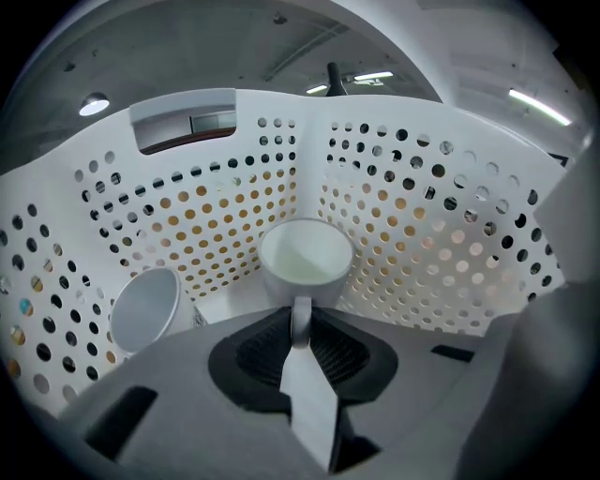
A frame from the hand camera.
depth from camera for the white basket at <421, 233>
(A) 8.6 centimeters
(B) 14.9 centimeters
A
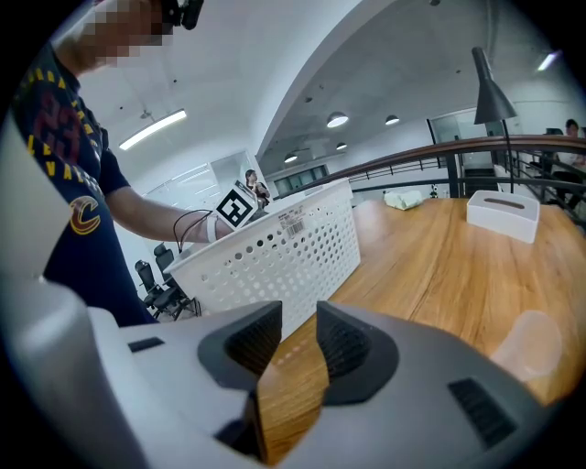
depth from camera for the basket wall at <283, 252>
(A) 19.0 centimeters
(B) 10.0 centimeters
A
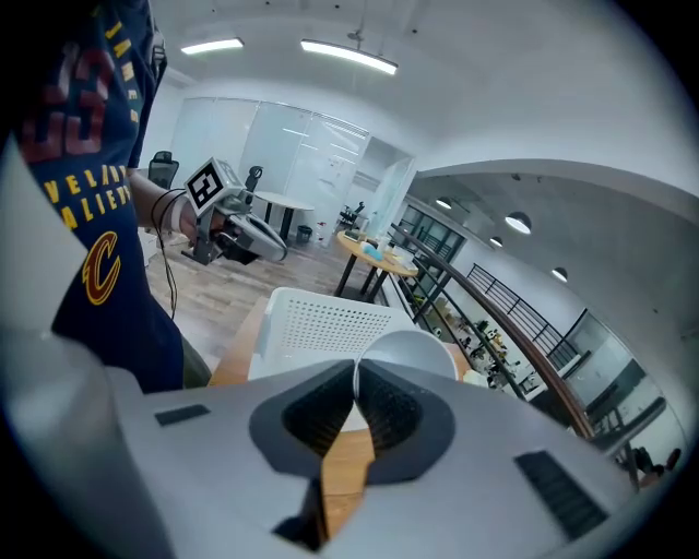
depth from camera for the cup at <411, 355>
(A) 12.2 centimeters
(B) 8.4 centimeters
A
